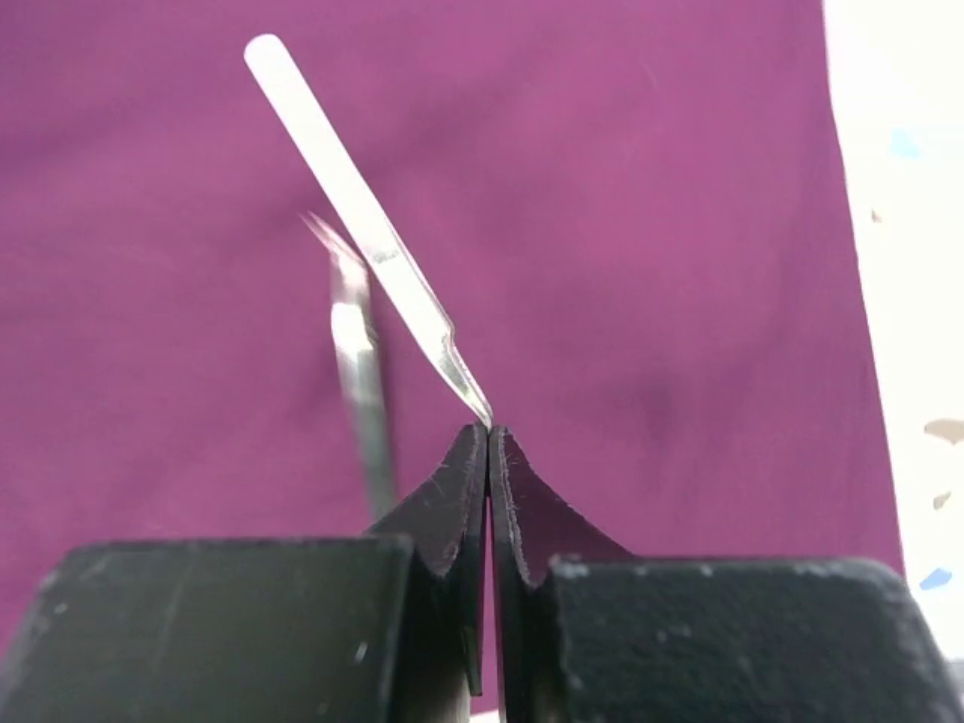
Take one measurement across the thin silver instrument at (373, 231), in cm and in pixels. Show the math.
Real size ≈ 1.3 cm
Edge pixels: (356, 242), (389, 222)
Apparent size = √((389 − 356)² + (242 − 222)²) = 39 px
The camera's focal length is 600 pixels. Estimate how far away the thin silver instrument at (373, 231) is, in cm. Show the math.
Depth = focal length × real size ÷ apparent size = 600 × 1.3 ÷ 39 = 20.0 cm
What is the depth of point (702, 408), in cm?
20.3
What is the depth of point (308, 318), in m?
0.200
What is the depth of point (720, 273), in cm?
19.2
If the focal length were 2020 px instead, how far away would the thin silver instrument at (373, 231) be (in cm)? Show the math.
Depth = focal length × real size ÷ apparent size = 2020 × 1.3 ÷ 39 = 67.3 cm
